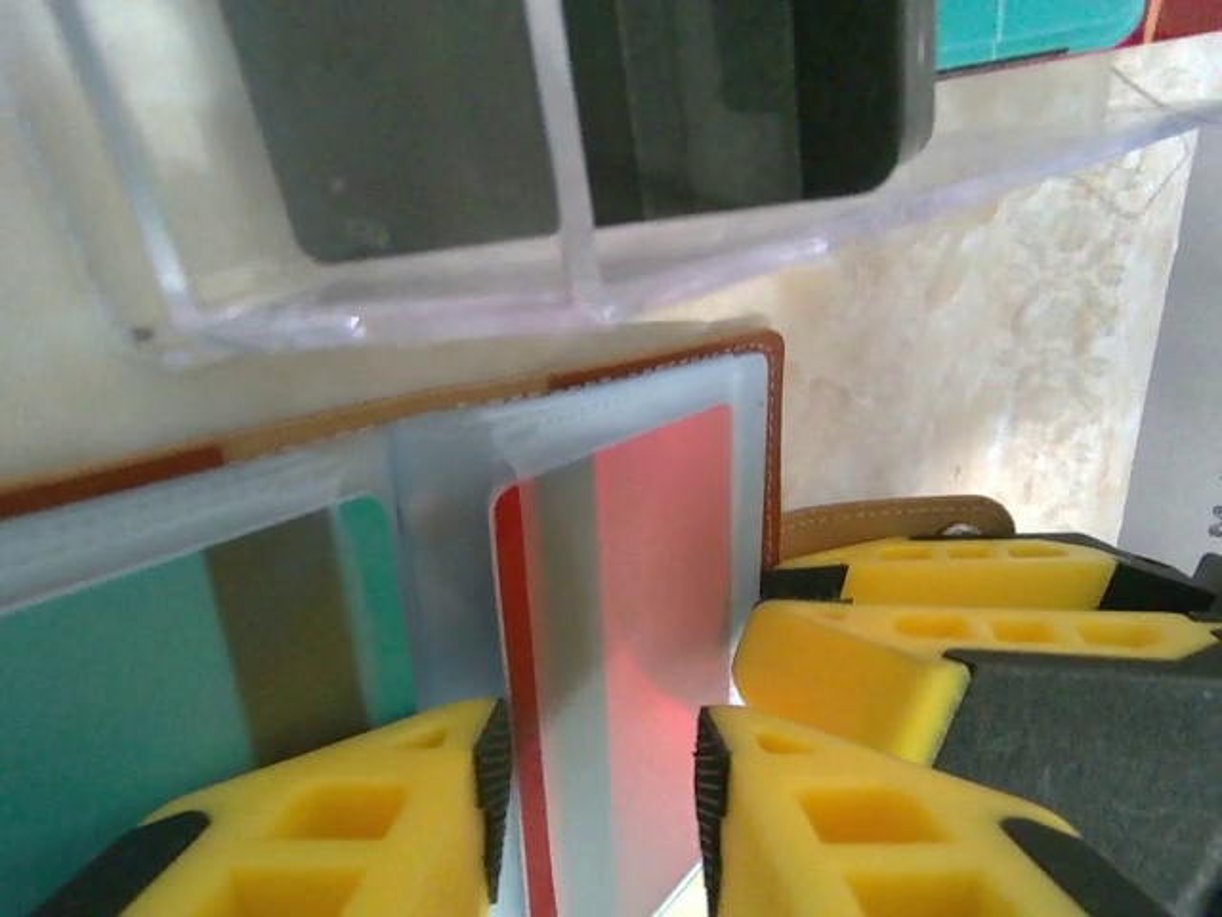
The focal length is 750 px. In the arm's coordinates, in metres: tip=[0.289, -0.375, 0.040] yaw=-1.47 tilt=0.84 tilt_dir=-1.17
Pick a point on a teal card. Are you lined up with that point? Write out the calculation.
Teal card: pixel (115, 726)
Where the gripper would land, going straight down: (536, 701)
Error right in the image ≈ -0.048 m
Error up in the image ≈ 0.017 m, after correcting for the viewing angle (in raw pixels, the point is below the landing spot)
Image right, in the arm's axes = (cos(yaw), sin(yaw)) = (cos(-1.47), sin(-1.47)) = (0.101, -0.995)
Image up, in the arm's axes = (-sin(yaw), cos(yaw)) = (0.995, 0.101)
Move = error right × image right + error up × image up = -0.048 × (0.101, -0.995) + 0.017 × (0.995, 0.101) = (0.012, 0.049) m
Target = tip + move = (0.289, -0.375) + (0.012, 0.049) = (0.301, -0.326) m
Length of the move = √(0.012² + 0.049²) = 0.050 m
Lined up (within 0.02 m)? 0.050 ≥ 0.02, so no
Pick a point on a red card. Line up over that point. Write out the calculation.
Red card: pixel (638, 574)
Where the gripper would land, going straight down: (536, 701)
Error right in the image ≈ 0.021 m
Error up in the image ≈ 0.013 m
Image right, in the arm's axes = (cos(yaw), sin(yaw)) = (cos(-1.47), sin(-1.47)) = (0.101, -0.995)
Image up, in the arm's axes = (-sin(yaw), cos(yaw)) = (0.995, 0.101)
Move = error right × image right + error up × image up = 0.021 × (0.101, -0.995) + 0.013 × (0.995, 0.101) = (0.015, -0.020) m
Target = tip + move = (0.289, -0.375) + (0.015, -0.020) = (0.304, -0.395) m
Length of the move = √(0.015² + (-0.020)²) = 0.025 m
Lined up before moving (within 0.02 m)? 0.025 ≥ 0.02, so no
